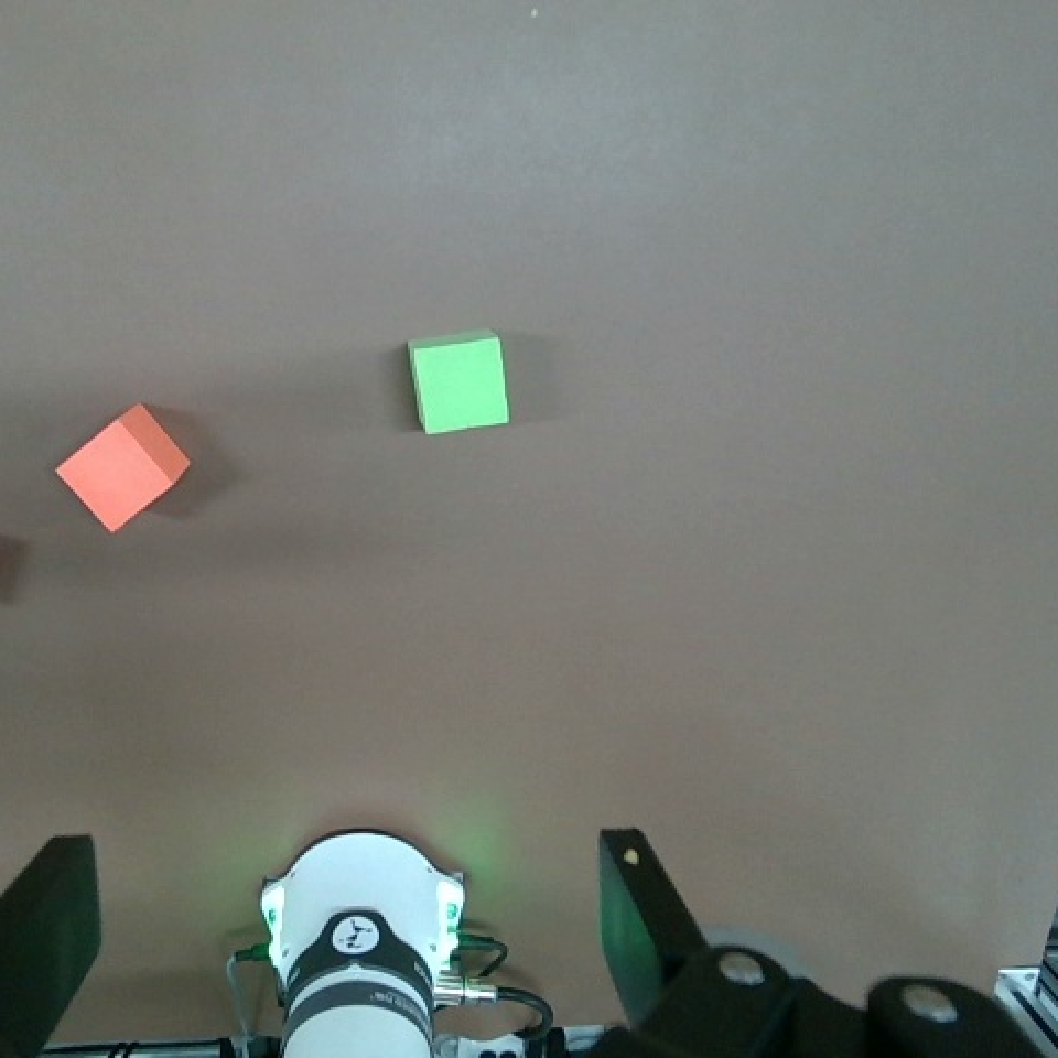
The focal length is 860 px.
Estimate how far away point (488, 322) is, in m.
0.635
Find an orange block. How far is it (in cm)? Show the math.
Pixel: (128, 463)
Endpoints: (84, 502), (167, 433)
Span in pixels = sqrt((167 - 84)^2 + (502 - 433)^2) = 108 px
Real span ≈ 7.8 cm
Depth = focal length * real span / span in pixels = 860 * 7.8 / 108 = 62.1 cm
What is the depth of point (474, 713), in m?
0.742
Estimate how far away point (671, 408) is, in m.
0.659
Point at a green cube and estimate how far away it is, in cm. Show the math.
Pixel: (457, 369)
Endpoints: (453, 336), (466, 428)
Span in pixels = sqrt((466 - 453)^2 + (428 - 336)^2) = 93 px
Real span ≈ 6.4 cm
Depth = focal length * real span / span in pixels = 860 * 6.4 / 93 = 59.2 cm
